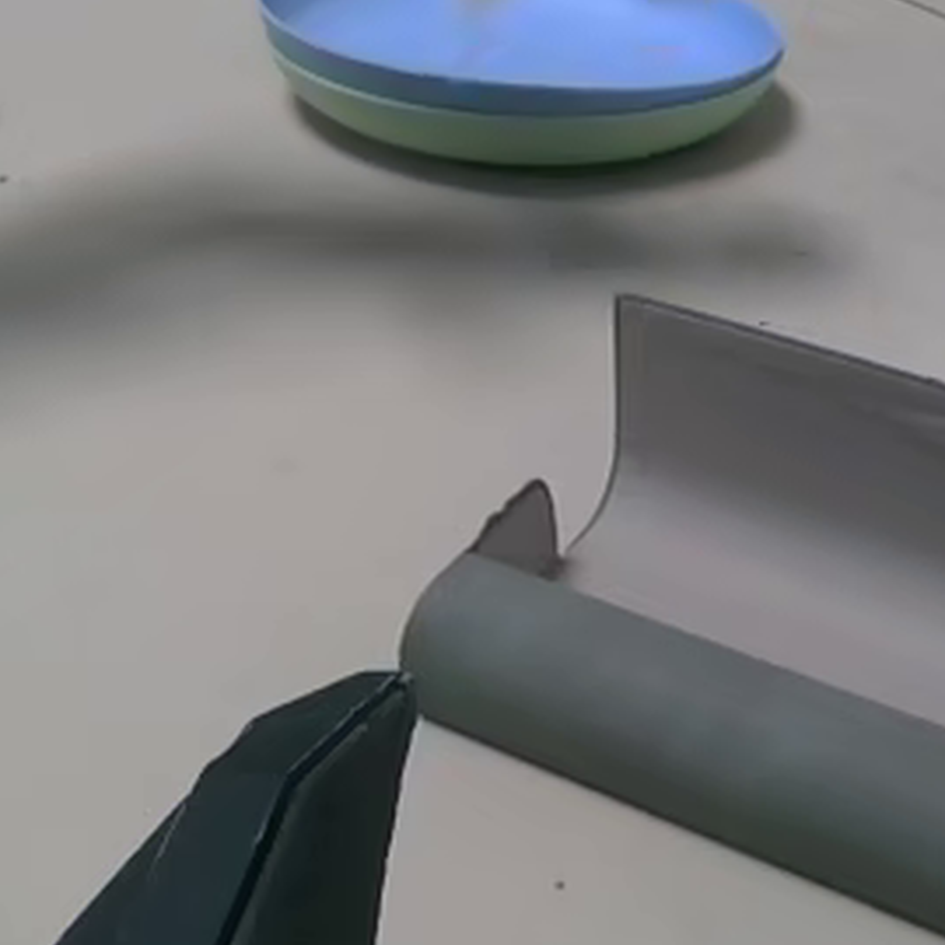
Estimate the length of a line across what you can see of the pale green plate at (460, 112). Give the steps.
Real size ≈ 14.4 cm
Opposite edges: (311, 106), (730, 124)
Size in the image = sqrt((730 - 311)^2 + (124 - 106)^2) = 419 px
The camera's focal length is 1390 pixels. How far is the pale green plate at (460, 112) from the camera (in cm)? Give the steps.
Depth = focal length * real size / size in the image = 1390 * 14.4 / 419 = 47.8 cm
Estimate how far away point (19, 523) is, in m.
0.294
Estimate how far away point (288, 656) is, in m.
0.268
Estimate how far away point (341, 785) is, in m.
0.105
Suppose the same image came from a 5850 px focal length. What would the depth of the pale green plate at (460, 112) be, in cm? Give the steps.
Depth = focal length * real size / size in the image = 5850 * 14.4 / 419 = 201.1 cm
